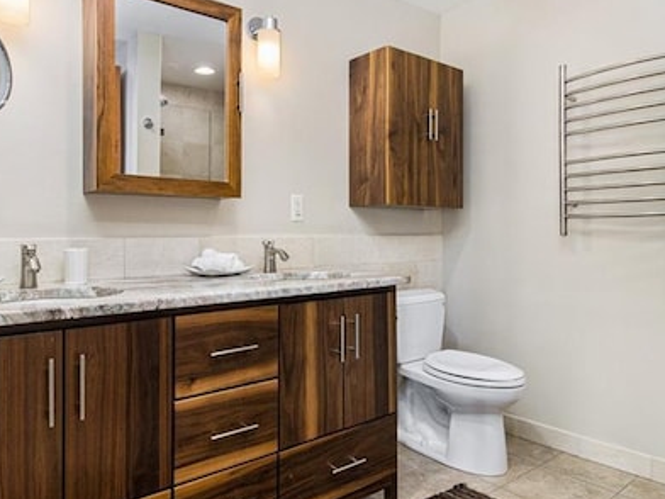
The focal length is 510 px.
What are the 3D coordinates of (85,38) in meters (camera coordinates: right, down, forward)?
(-0.87, -0.74, 1.73)

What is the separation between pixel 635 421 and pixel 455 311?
0.98m

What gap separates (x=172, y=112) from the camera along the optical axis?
1.89 m

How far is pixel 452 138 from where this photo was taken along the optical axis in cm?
280

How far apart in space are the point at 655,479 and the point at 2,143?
2857mm

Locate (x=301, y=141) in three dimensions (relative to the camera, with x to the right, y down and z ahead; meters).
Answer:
(-0.15, -0.51, 2.42)

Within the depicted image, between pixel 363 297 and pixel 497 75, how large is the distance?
1649 mm

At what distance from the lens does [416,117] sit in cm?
260

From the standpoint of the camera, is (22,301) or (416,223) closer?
(22,301)

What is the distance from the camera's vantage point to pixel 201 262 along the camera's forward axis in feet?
6.36

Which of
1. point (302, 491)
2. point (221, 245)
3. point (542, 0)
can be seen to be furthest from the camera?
point (542, 0)

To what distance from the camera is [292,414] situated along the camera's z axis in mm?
1662

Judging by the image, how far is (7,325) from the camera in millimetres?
1099

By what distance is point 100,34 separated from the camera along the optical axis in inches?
65.6

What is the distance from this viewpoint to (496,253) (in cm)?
284

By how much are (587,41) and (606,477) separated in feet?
6.45

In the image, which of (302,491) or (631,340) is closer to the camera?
(302,491)

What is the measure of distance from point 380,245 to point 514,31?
4.34ft

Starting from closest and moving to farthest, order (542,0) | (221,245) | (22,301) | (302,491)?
(22,301) → (302,491) → (221,245) → (542,0)

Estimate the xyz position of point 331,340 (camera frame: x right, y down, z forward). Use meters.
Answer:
(-0.01, 0.31, 1.77)

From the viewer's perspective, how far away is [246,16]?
2.21m

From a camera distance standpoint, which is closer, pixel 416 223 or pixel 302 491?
pixel 302 491

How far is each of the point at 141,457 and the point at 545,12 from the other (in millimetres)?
2657
